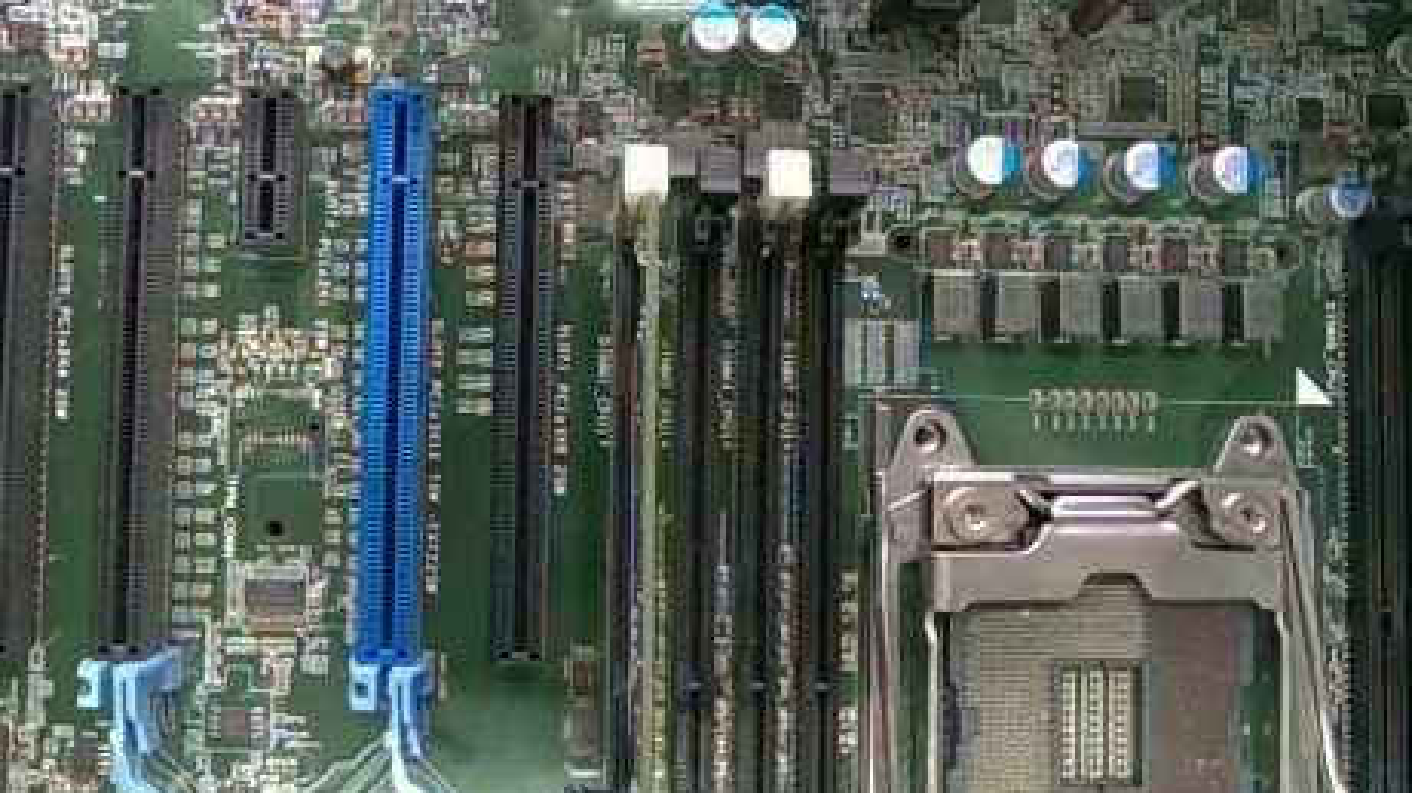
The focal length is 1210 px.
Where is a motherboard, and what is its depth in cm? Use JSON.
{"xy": [454, 344], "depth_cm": 20.2}
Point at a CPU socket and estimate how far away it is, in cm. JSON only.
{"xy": [1128, 773], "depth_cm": 20.0}
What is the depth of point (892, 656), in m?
0.199
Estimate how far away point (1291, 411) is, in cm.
20.7
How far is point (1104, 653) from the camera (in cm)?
20.0
